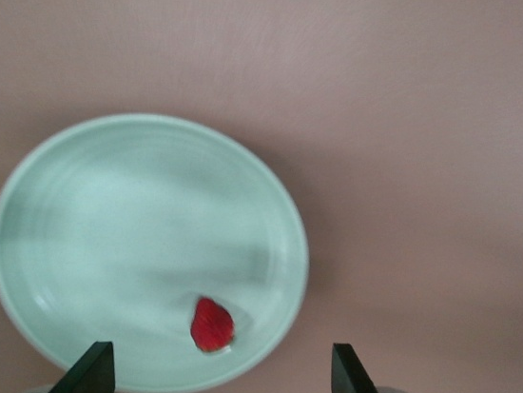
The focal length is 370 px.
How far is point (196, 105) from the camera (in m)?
0.230
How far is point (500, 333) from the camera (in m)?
0.299
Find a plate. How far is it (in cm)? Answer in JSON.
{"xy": [111, 225], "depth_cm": 24.7}
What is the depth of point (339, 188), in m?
0.252
